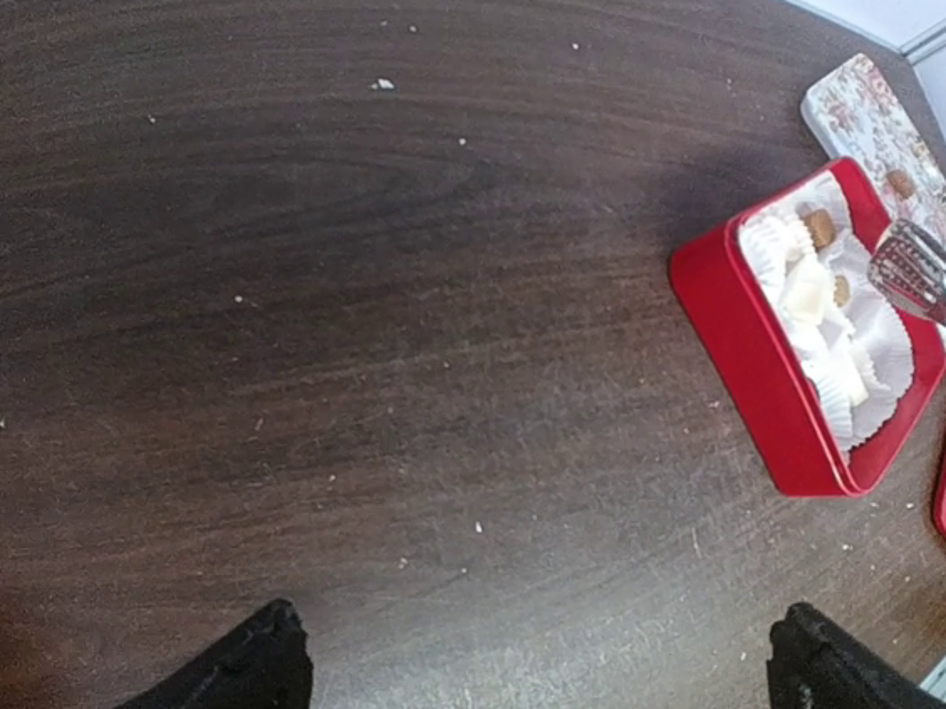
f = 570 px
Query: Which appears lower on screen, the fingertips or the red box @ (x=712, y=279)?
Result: the fingertips
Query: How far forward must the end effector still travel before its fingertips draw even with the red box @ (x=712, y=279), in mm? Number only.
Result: 228
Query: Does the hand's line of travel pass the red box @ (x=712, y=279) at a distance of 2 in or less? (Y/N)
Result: N
